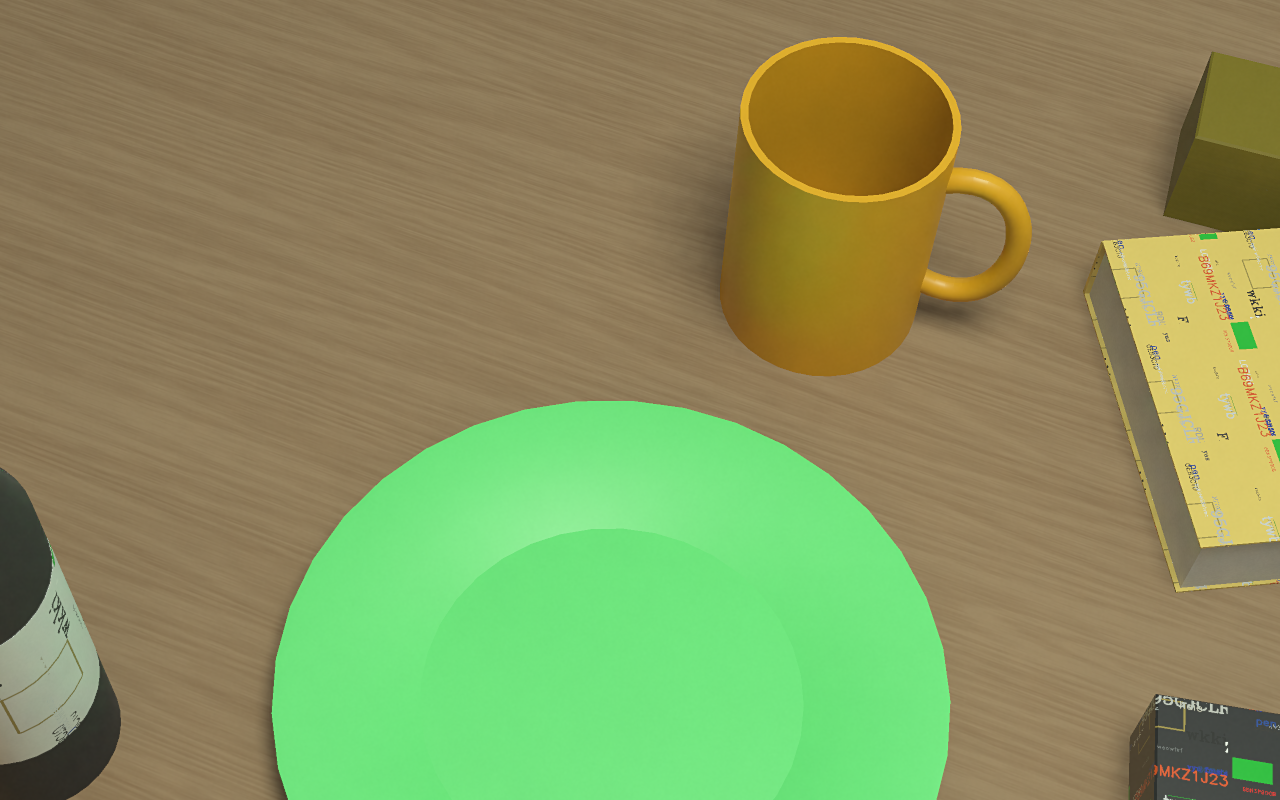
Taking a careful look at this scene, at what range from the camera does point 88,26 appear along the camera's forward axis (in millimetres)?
890

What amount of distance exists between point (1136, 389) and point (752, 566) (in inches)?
6.86

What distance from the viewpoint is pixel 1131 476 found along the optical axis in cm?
77.3

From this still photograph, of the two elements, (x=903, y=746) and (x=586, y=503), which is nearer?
(x=903, y=746)

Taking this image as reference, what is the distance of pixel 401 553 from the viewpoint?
0.73 meters

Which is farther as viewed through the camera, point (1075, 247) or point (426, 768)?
point (1075, 247)

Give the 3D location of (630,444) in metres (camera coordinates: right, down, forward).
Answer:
(-0.004, 0.017, 0.757)

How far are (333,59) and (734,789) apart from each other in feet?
1.29

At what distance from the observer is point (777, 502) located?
74.5cm

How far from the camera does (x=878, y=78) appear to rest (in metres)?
0.76

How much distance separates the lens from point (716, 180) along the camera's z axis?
33.53 inches

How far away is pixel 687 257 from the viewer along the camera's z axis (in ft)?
2.71

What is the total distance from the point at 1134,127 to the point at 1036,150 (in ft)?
0.16

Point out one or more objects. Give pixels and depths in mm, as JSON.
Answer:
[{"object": "mug", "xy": [839, 251], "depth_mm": 727}]

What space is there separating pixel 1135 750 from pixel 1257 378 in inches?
6.37

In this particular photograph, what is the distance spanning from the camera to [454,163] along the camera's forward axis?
33.53 inches

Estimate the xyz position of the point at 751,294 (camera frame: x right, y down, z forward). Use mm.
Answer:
(45, -42, 773)

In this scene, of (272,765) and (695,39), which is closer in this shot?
(272,765)
